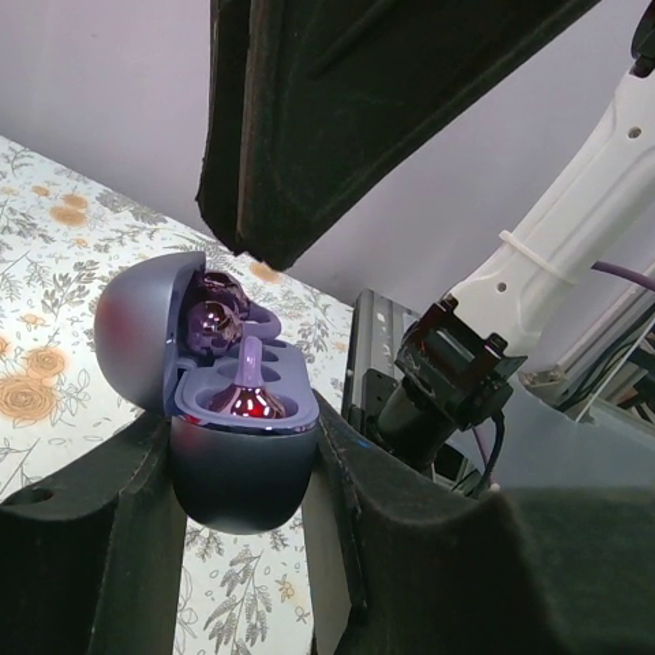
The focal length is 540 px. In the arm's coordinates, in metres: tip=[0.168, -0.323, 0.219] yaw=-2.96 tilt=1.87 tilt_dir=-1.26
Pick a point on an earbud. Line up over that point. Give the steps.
Earbud: pixel (213, 328)
Spot straight below the gripper: below the image
Offset right in the image ≈ -0.019 m
Offset up in the image ≈ -0.022 m (measured in the arm's xy plane; from this camera angle, the point appears above the landing spot)
Image right, in the arm's axes = (cos(yaw), sin(yaw)) = (cos(-2.96), sin(-2.96)) = (-0.984, -0.181)
Image up, in the arm's axes = (-sin(yaw), cos(yaw)) = (0.181, -0.984)
Move = offset right · image right + offset up · image up = -0.019 · (-0.984, -0.181) + (-0.022) · (0.181, -0.984) = (0.015, 0.025) m
New position = tip + move = (0.168, -0.323) + (0.015, 0.025) = (0.183, -0.298) m
Length of the move = √(0.015² + 0.025²) = 0.029 m
Lined up to begin with (within 0.02 m)? 0.029 ≥ 0.02, so no
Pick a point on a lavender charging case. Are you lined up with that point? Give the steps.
Lavender charging case: pixel (240, 470)
Spot straight below the gripper: below the image
Offset right in the image ≈ -0.010 m
Offset up in the image ≈ -0.053 m (measured in the arm's xy plane; from this camera angle, the point appears above the landing spot)
Image right, in the arm's axes = (cos(yaw), sin(yaw)) = (cos(-2.96), sin(-2.96)) = (-0.984, -0.181)
Image up, in the arm's axes = (-sin(yaw), cos(yaw)) = (0.181, -0.984)
Move = offset right · image right + offset up · image up = -0.010 · (-0.984, -0.181) + (-0.053) · (0.181, -0.984) = (0.000, 0.054) m
New position = tip + move = (0.168, -0.323) + (0.000, 0.054) = (0.168, -0.269) m
Length of the move = √(0.000² + 0.054²) = 0.054 m
Lined up (within 0.02 m)? 0.054 ≥ 0.02, so no
